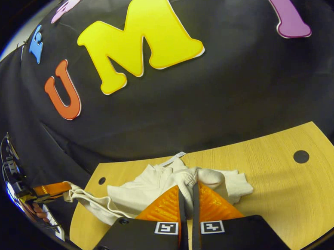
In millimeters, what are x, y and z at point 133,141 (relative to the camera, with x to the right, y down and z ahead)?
(-148, 81, 581)

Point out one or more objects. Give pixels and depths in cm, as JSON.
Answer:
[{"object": "garment", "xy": [136, 187], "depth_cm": 46.8}]

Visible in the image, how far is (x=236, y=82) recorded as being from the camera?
329 mm

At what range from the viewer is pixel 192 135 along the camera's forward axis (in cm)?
48.4

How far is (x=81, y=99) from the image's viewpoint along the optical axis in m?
0.50

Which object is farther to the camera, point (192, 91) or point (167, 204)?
point (192, 91)

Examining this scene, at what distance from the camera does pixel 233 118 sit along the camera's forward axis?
40.4 cm

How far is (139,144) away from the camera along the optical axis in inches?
23.00

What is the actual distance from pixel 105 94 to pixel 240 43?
0.46 m

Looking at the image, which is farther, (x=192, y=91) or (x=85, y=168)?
(x=85, y=168)

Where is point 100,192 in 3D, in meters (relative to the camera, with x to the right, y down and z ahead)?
(-0.350, 0.378, 0.563)

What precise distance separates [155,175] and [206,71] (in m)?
0.44

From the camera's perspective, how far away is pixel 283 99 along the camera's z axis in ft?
1.03

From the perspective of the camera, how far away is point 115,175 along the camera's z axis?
63.2 centimetres

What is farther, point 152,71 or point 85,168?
point 85,168

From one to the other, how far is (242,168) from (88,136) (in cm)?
71.0

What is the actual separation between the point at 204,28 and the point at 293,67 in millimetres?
286

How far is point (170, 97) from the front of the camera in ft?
1.35
